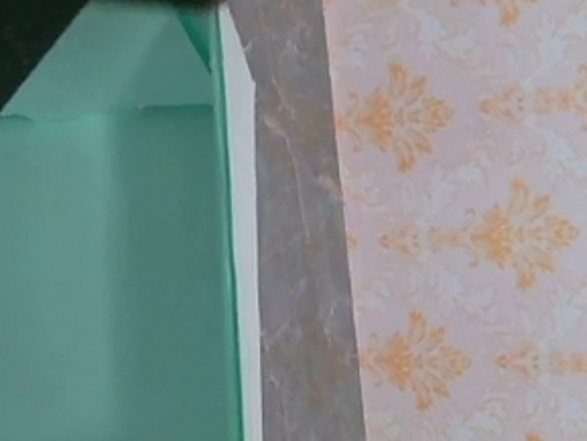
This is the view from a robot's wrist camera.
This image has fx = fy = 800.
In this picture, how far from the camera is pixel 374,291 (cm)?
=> 47.5 centimeters.
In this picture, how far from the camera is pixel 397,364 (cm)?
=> 47.6 centimeters.
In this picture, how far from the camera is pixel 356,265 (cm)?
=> 47.6 centimeters.
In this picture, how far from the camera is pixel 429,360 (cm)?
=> 46.9 centimeters.
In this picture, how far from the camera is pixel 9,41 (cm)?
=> 6.5 centimeters.
